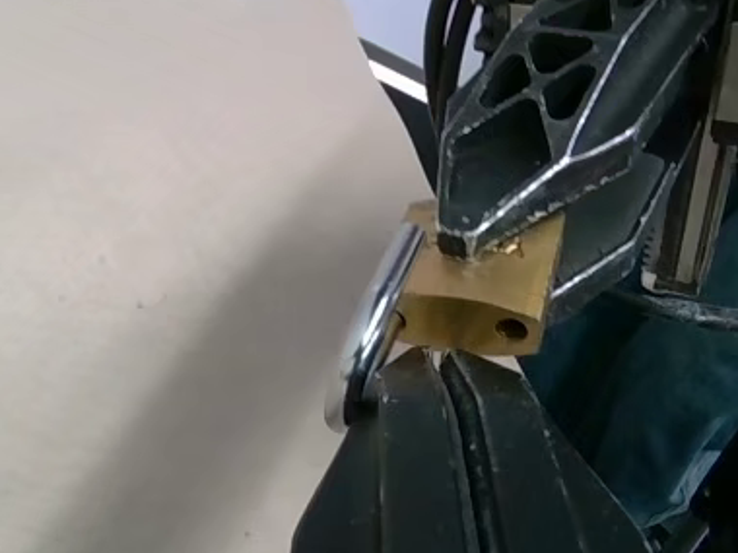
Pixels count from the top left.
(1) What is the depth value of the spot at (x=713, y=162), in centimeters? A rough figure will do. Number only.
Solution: 15
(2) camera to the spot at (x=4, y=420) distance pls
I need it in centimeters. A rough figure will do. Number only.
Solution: 18
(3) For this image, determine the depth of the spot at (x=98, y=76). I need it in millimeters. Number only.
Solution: 321
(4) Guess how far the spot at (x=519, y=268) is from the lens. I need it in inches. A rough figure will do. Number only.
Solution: 4
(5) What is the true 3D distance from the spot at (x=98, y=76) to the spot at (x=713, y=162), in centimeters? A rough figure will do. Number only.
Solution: 25
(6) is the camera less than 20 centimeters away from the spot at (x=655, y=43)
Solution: yes
